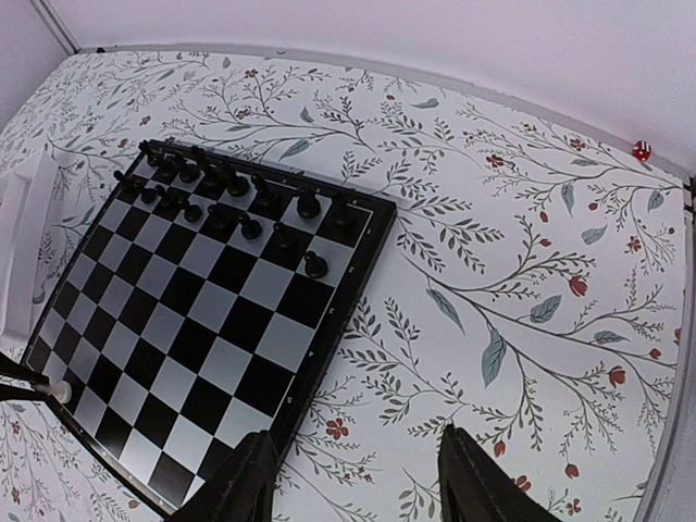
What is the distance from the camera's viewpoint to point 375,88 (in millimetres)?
354

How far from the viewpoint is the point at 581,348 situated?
22.1 centimetres

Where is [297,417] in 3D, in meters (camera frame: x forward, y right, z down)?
(0.218, -0.033, 0.100)

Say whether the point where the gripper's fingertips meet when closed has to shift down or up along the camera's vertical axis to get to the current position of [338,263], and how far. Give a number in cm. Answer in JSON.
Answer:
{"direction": "up", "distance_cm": 4.9}

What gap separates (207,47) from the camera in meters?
0.459

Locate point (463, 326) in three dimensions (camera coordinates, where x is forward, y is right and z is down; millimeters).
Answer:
(242, 78, 46)

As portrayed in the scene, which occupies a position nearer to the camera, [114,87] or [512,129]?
[512,129]

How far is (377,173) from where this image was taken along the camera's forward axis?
306 millimetres

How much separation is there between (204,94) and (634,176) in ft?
1.562

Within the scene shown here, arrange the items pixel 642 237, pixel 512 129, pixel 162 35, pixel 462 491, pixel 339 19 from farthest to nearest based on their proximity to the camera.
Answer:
pixel 162 35 → pixel 339 19 → pixel 512 129 → pixel 642 237 → pixel 462 491

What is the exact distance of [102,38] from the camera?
568 mm

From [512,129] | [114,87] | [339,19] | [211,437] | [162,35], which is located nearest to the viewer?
[211,437]

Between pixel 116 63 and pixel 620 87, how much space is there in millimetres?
726

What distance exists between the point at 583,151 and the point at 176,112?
1.457 ft

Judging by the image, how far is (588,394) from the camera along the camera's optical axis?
0.207 metres

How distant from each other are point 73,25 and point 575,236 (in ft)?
3.246

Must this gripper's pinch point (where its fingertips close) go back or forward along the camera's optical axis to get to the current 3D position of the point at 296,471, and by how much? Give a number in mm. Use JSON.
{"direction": "forward", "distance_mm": 122}

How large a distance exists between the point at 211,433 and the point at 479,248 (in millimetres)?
230

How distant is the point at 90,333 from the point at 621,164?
1.650 ft

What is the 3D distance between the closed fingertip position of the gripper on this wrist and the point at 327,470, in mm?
147

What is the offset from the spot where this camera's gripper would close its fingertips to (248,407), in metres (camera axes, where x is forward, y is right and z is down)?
(0.128, -0.067, 0.044)

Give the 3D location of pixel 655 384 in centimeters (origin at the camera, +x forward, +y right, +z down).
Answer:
(19.8, 22.5, 9.3)

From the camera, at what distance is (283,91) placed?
14.65 inches

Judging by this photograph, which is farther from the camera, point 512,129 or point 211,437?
point 512,129

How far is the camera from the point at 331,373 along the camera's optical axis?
24.1cm

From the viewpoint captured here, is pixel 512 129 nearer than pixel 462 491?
No

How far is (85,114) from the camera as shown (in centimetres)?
44.0
